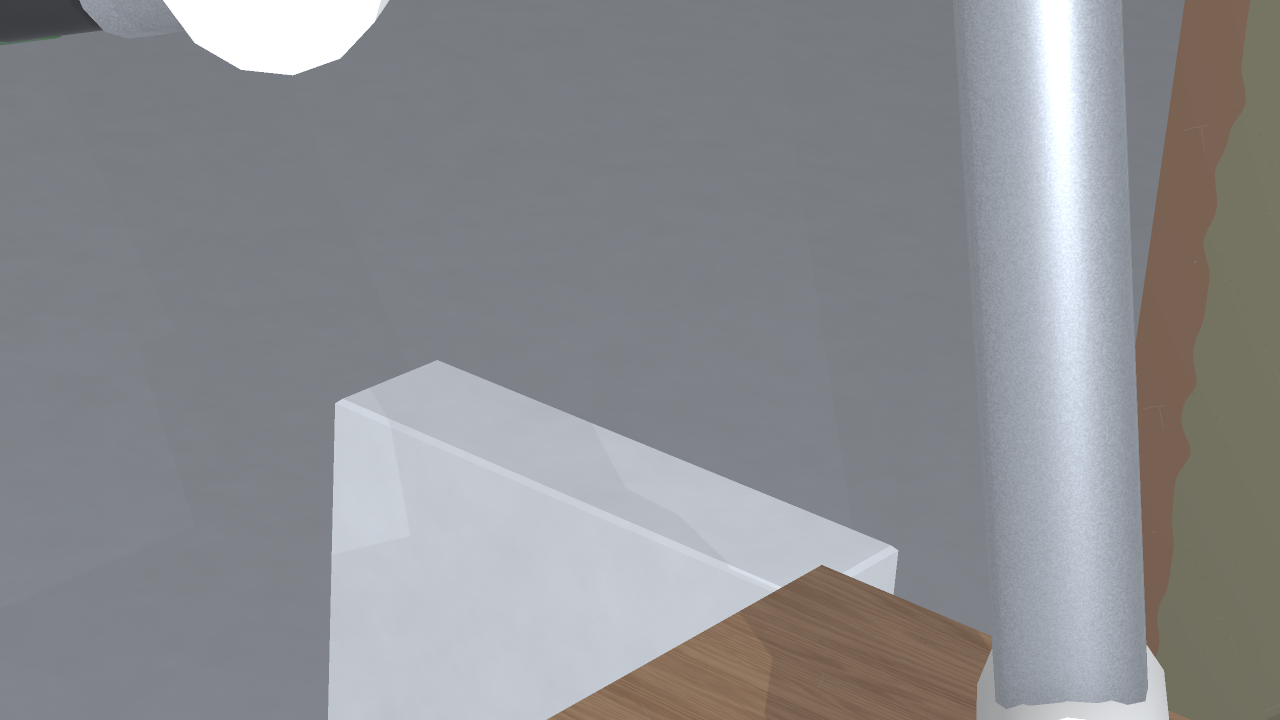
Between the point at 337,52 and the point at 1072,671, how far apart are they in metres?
0.351

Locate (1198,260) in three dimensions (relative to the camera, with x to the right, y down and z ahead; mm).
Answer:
(307, -55, 1604)

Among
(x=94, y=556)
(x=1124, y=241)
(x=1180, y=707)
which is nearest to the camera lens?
(x=1124, y=241)

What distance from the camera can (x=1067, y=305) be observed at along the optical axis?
3.208 ft

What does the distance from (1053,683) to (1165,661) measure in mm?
680

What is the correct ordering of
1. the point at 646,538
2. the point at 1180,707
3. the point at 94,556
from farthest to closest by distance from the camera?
the point at 94,556 → the point at 646,538 → the point at 1180,707

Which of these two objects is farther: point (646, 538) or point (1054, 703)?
point (646, 538)

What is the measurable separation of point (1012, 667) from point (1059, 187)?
18.7 centimetres

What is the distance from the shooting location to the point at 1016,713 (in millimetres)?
1045

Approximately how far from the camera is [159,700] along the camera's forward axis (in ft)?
8.841

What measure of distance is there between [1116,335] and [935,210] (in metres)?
3.026

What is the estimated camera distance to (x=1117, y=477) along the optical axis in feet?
3.308

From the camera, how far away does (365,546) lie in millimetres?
2228

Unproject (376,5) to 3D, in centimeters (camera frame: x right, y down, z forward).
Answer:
(-7.9, -10.7, 87.6)

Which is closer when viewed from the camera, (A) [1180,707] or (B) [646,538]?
(A) [1180,707]

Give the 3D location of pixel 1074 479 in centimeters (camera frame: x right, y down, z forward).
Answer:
(14.9, 4.1, 100.3)

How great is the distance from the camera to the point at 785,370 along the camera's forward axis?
3.473 meters

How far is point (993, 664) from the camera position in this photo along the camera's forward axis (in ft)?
3.482

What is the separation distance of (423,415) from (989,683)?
1.139 m

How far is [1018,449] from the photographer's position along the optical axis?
1.004 metres

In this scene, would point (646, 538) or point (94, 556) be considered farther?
point (94, 556)

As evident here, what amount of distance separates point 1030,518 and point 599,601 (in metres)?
1.089

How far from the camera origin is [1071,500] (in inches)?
39.60
